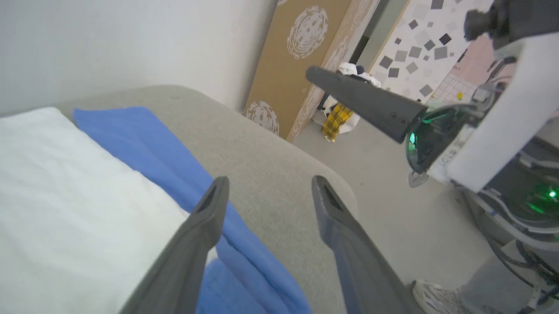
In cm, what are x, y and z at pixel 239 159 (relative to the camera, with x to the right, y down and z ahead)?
(-6.1, 1.3, 34.3)

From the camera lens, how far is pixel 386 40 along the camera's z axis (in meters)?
1.827

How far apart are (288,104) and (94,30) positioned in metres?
0.646

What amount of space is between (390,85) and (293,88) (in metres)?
1.476

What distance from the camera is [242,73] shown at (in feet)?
3.138

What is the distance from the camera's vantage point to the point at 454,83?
5.924ft

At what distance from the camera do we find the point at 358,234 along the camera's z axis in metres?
0.072

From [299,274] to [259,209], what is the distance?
0.089 meters

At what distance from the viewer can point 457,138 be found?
0.333 feet

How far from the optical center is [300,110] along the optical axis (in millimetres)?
905

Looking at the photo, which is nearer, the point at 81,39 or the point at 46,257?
the point at 46,257

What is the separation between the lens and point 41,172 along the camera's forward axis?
0.203 meters

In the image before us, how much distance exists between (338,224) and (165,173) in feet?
0.747

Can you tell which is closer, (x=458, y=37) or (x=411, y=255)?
(x=411, y=255)

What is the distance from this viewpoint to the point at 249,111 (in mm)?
1003

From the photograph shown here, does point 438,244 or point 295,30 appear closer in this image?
point 295,30

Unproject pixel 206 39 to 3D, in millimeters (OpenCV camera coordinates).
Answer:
(-223, -353, 665)

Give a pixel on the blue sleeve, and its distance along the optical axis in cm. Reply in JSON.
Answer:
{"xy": [149, 148], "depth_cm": 27.9}
